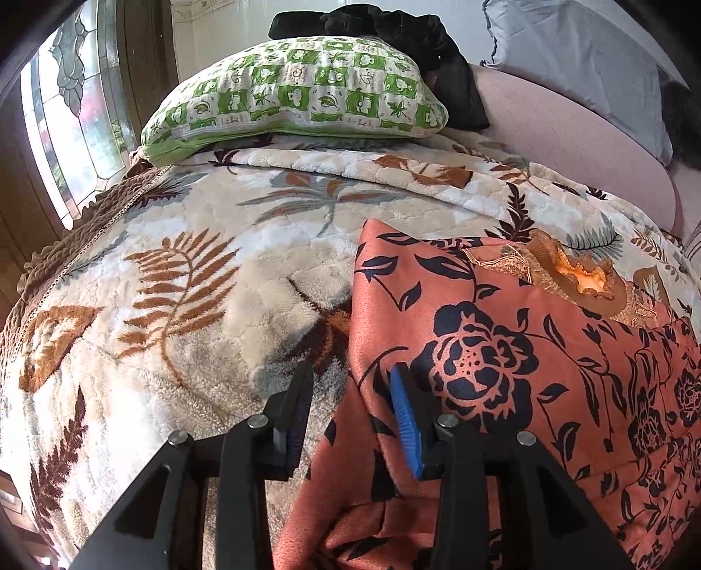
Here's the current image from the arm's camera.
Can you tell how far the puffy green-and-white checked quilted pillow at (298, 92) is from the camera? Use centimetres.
28.2 cm
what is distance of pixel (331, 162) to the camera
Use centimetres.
29.1 cm
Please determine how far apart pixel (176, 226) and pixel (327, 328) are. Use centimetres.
22.2 cm
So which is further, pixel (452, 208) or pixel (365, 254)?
pixel (452, 208)
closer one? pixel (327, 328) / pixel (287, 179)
pixel (327, 328)
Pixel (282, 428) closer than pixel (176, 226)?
yes
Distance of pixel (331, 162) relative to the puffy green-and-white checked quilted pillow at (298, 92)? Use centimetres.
13.2 cm
